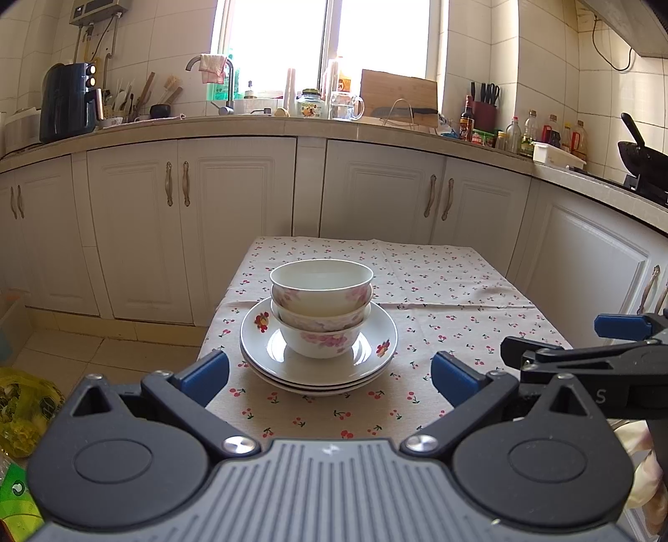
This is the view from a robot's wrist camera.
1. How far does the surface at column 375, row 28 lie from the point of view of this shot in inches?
44.8in.
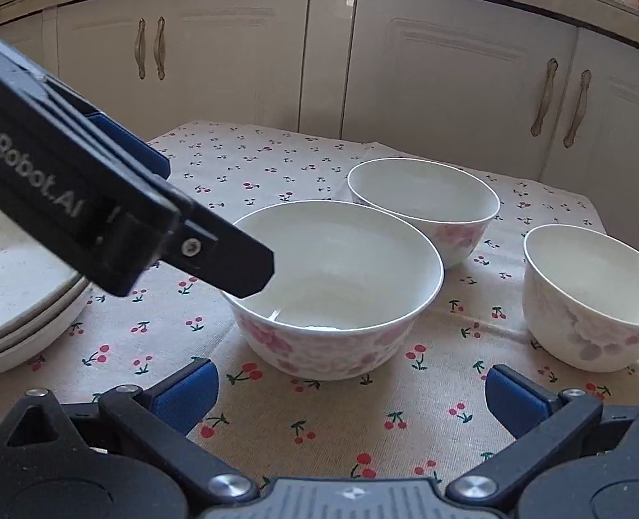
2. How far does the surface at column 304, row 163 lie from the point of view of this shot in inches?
17.9in.
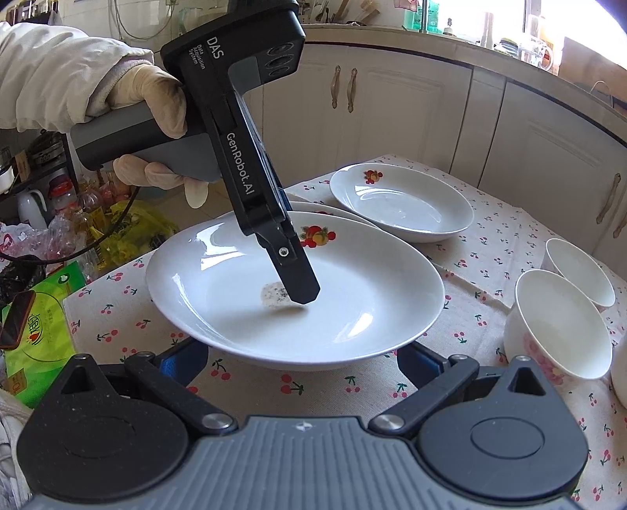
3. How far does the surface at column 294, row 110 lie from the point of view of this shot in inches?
36.7in.
